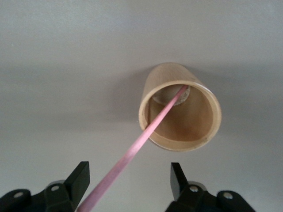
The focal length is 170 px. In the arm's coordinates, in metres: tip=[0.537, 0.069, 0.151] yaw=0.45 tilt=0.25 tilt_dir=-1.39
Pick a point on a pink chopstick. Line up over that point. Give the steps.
Pink chopstick: at (133, 147)
Where the gripper would land: (141, 110)
Gap right in the picture: about 0.003 m
Gap up in the picture: about 0.024 m (measured parallel to the ground, though from here the point appears below the landing spot)
Picture right, in the arm's axes = (cos(yaw), sin(yaw)) = (cos(0.45), sin(0.45)) = (0.900, 0.435)
Picture up, in the arm's axes = (-sin(yaw), cos(yaw)) = (-0.435, 0.900)
Move = gap right * picture right + gap up * picture up = 0.003 * (0.900, 0.435) + 0.024 * (-0.435, 0.900) = (-0.008, 0.023) m
Goal = tip + move = (0.537, 0.069) + (-0.008, 0.023) = (0.529, 0.092) m
Distance to move = sqrt((-0.008)^2 + 0.023^2) = 0.024 m
Lined up already (within 0.02 m)? 0.024 >= 0.02, so no
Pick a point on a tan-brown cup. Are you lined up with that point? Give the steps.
Tan-brown cup: at (181, 110)
Where the gripper would land: (141, 110)
Gap right in the picture: about 0.065 m
Gap up in the picture: about 0.014 m
Picture right, in the arm's axes = (cos(yaw), sin(yaw)) = (cos(0.45), sin(0.45)) = (0.900, 0.435)
Picture up, in the arm's axes = (-sin(yaw), cos(yaw)) = (-0.435, 0.900)
Move = gap right * picture right + gap up * picture up = 0.065 * (0.900, 0.435) + 0.014 * (-0.435, 0.900) = (0.052, 0.041) m
Goal = tip + move = (0.537, 0.069) + (0.052, 0.041) = (0.589, 0.110) m
Distance to move = sqrt(0.052^2 + 0.041^2) = 0.066 m
Lined up (within 0.02 m)? 0.066 >= 0.02, so no
